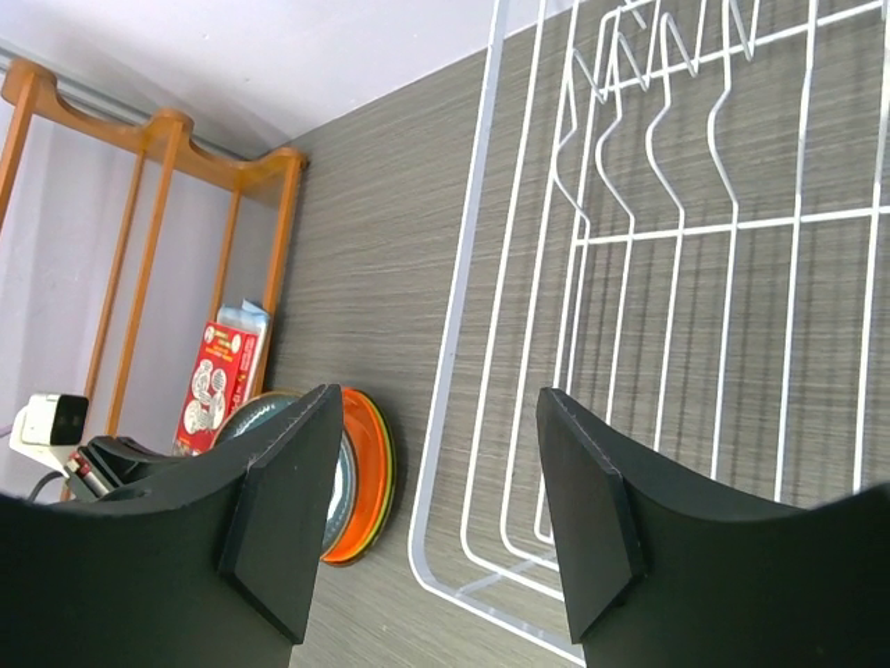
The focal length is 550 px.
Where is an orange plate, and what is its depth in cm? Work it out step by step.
Pixel: (359, 418)
Edge pixels: (351, 557), (369, 403)
Span in the image = sqrt((369 - 351)^2 + (557 - 403)^2) = 155 px
Physical span ≈ 12.9 cm
Depth = focal length * physical span / span in the image = 550 * 12.9 / 155 = 45.8 cm
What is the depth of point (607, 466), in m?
0.089
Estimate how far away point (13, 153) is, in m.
0.557
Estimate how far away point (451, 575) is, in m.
0.410
